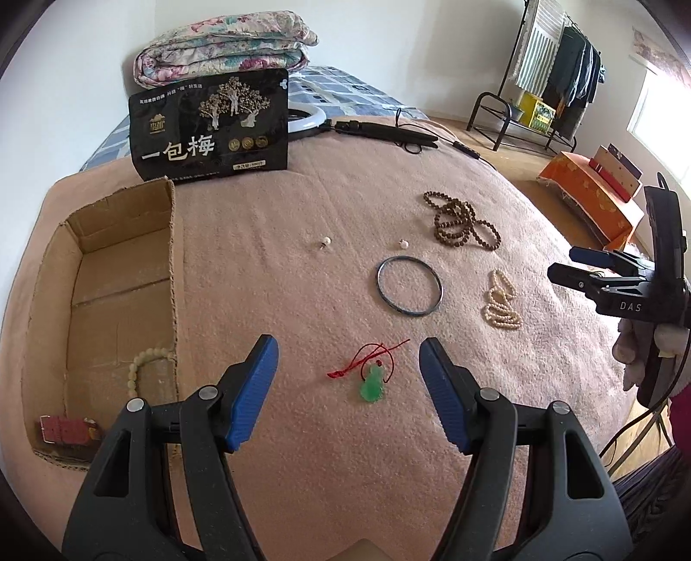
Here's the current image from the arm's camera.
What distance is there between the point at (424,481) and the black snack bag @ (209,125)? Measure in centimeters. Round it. That's roughly 46 centimeters.
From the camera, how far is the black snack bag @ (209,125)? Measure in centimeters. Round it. Somewhere near 29 centimeters.
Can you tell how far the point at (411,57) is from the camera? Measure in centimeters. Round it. Looks like 133 centimeters.
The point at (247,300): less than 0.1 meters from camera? no
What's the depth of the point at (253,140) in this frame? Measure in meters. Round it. 0.32 meters.
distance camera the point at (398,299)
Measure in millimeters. About 248 millimeters from the camera.
